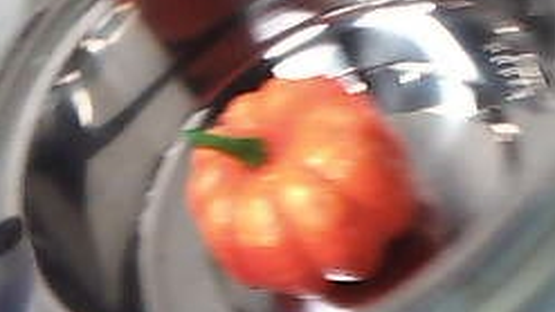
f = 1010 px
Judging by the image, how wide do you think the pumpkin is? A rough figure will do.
0.08 m
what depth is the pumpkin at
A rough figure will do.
0.34 m
